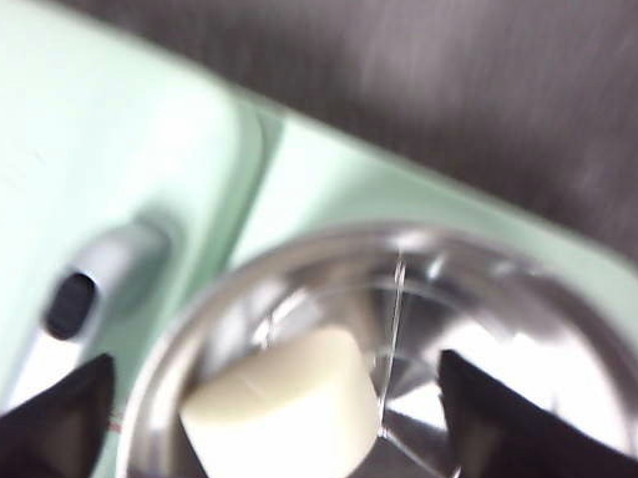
wrist image vertical delta from the gripper axis to the smooth cream bun:
Down: 1.4 inches.
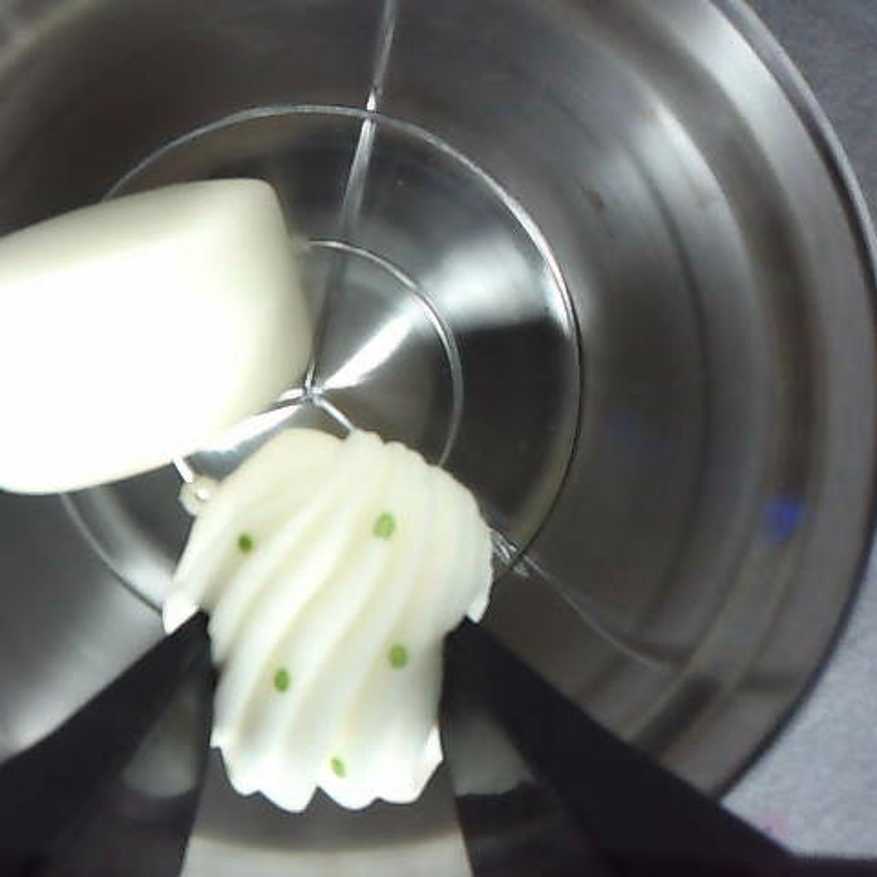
wrist image vertical delta from the gripper axis to the ridged bun:
Up: 0.5 inches.
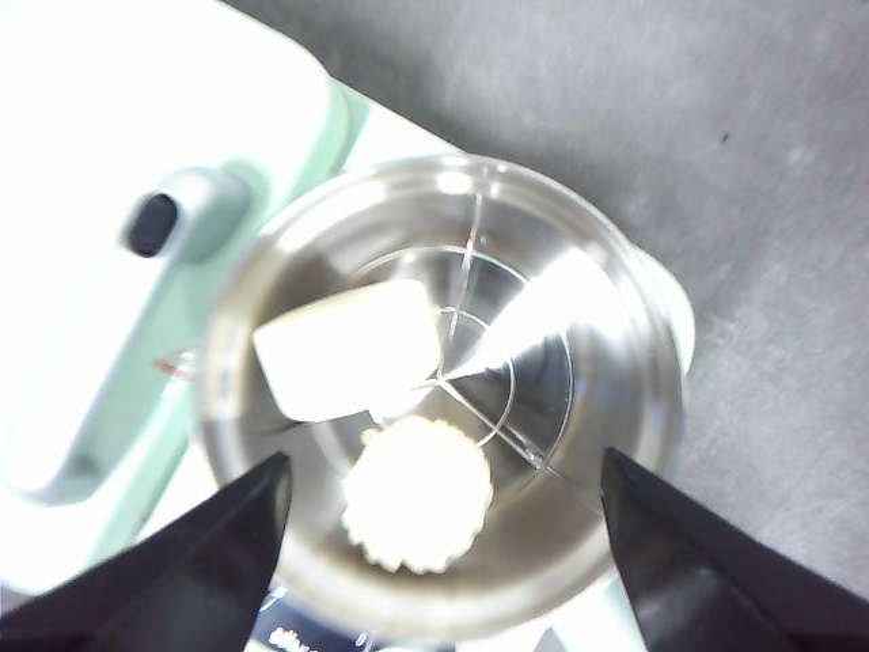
wrist image vertical delta from the gripper axis to the ridged shell-shaped bun near (414, 493):
Down: 2.5 inches.
